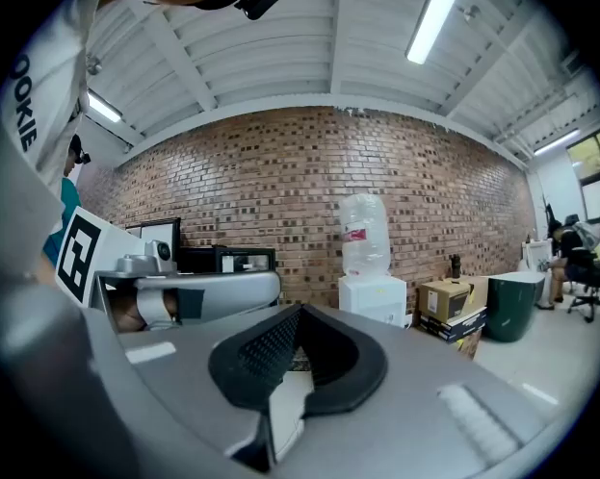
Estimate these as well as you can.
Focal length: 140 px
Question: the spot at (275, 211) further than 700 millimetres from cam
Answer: yes

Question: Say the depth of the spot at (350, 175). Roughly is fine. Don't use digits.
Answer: one thousand seventy-one millimetres

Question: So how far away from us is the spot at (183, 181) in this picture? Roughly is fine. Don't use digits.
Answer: one thousand one hundred fifty-nine millimetres

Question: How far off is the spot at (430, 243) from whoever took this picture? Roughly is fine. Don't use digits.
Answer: nine hundred ninety-seven millimetres

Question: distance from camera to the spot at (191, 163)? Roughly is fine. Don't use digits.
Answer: one thousand one hundred sixty-six millimetres

